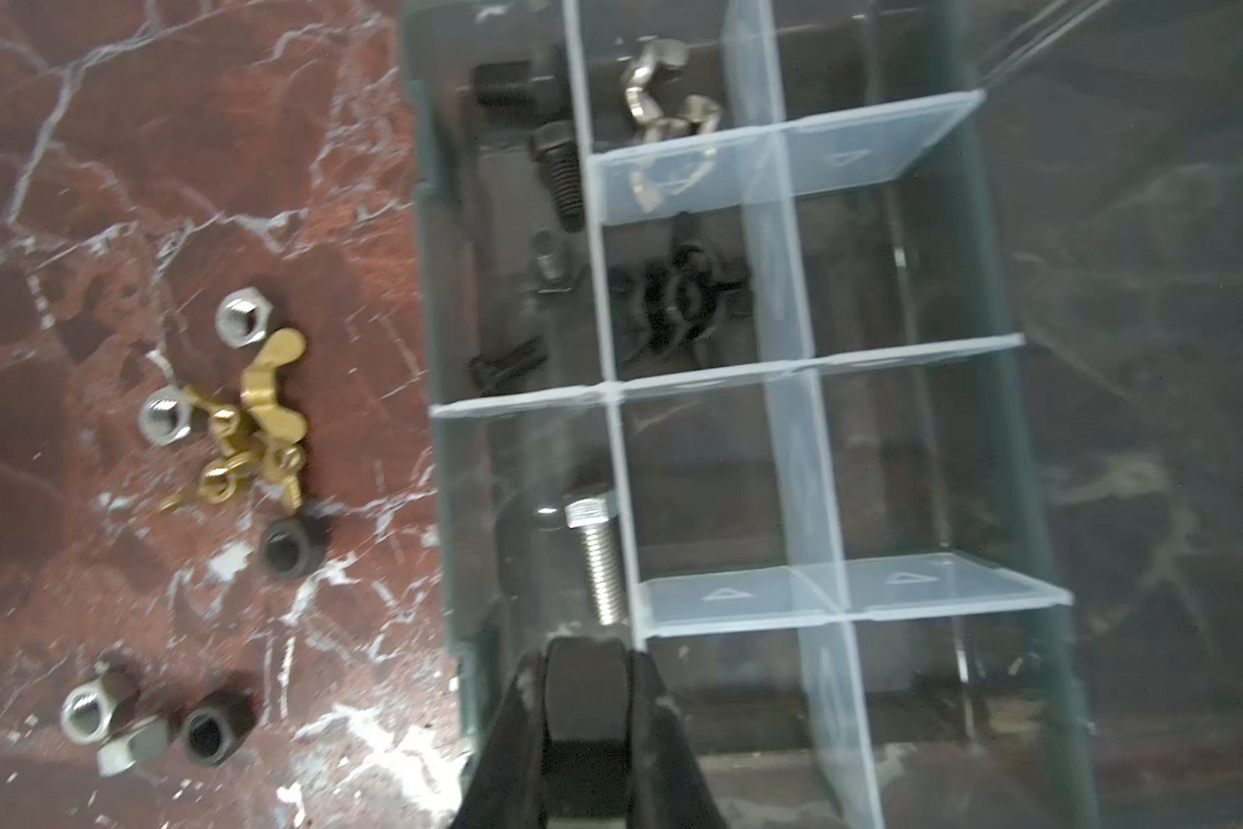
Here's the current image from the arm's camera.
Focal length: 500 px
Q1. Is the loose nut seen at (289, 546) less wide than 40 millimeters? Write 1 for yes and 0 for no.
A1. 1

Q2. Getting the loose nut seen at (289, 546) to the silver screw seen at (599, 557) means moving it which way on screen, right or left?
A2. right

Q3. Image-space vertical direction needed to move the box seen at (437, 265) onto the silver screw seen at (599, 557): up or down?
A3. down

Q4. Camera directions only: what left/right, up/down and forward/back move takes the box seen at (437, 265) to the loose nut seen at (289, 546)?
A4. left: 75 millimeters, down: 108 millimeters, forward: 34 millimeters

